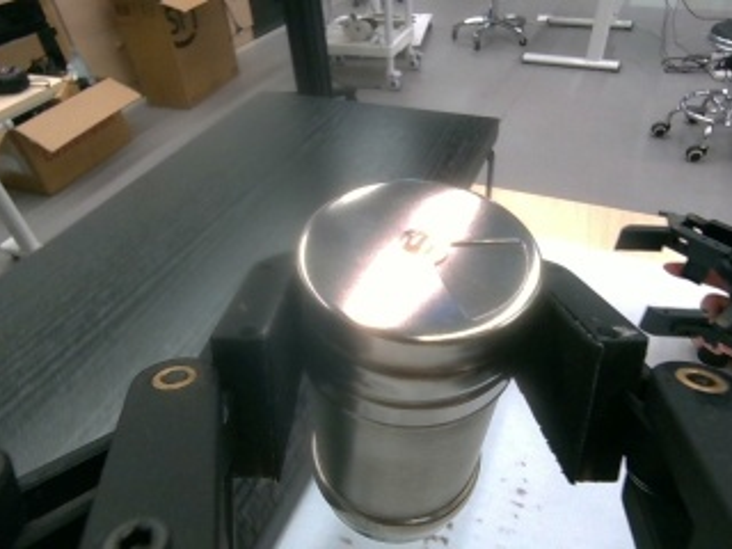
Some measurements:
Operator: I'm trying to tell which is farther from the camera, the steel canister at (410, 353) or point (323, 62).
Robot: point (323, 62)
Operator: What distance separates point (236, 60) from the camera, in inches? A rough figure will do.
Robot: about 111 inches
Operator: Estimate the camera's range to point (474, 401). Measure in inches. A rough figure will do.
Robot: about 3 inches
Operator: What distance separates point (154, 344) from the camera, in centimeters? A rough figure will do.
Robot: about 21 centimeters
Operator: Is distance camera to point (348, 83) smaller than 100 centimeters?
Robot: no
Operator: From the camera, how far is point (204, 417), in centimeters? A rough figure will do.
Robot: about 6 centimeters
